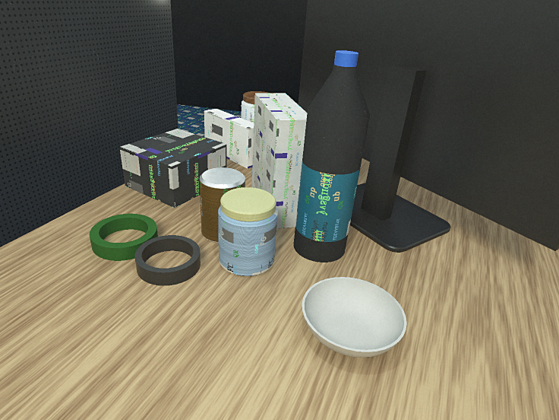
- Report the depth value at the jar at (247, 230). Measure in m. Digits only.
= 0.543
- quick check: the bottle at (331, 163) or the box at (279, 152) closer to cam?
= bottle
- Say which is nearer to the lens: the monitor at (455, 100) or the surface at (104, 102).
= monitor at (455, 100)
